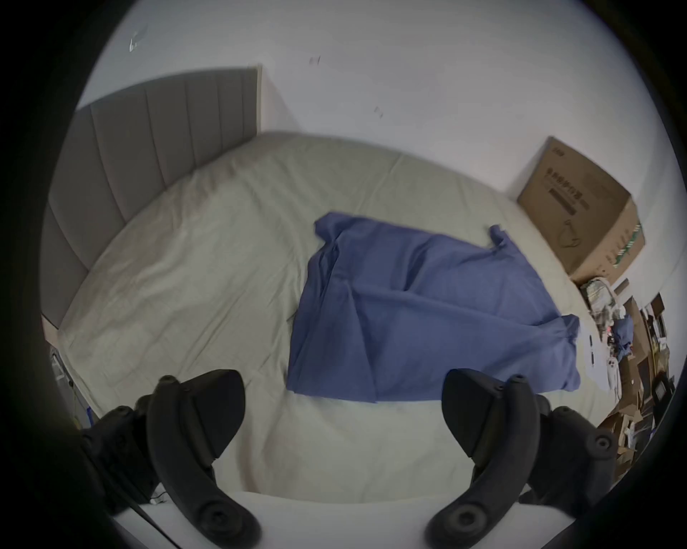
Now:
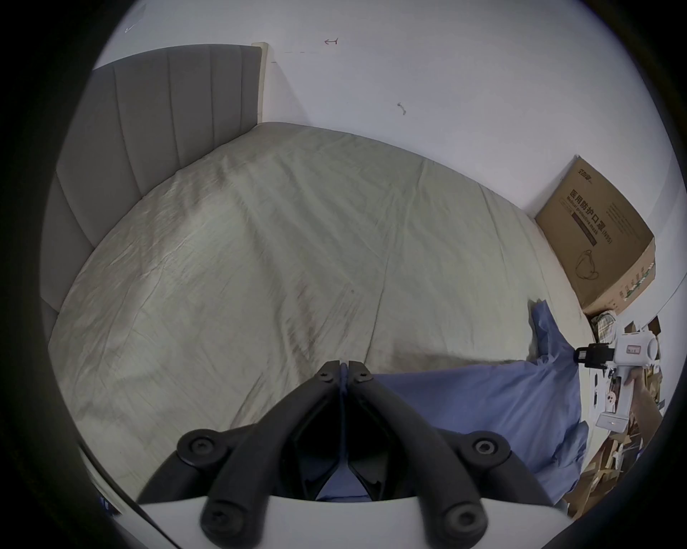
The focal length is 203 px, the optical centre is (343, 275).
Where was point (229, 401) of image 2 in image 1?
[232, 294]
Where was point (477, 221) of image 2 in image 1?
[444, 196]
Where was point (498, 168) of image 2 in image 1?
[473, 156]
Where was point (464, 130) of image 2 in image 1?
[436, 125]
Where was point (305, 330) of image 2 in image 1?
[290, 252]
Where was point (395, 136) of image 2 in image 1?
[375, 136]
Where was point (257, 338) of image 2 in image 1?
[257, 257]
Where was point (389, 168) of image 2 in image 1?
[366, 161]
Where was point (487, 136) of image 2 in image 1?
[458, 128]
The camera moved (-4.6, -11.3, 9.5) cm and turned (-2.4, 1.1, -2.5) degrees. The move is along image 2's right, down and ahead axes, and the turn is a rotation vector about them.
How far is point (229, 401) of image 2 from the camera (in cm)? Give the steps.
In image 1: (232, 294)
Lens distortion: too large to triangulate
Depth by eye ≈ 15.2 cm
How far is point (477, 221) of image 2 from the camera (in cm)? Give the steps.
In image 1: (444, 196)
Lens distortion: too large to triangulate
Depth by eye ≈ 47.3 cm
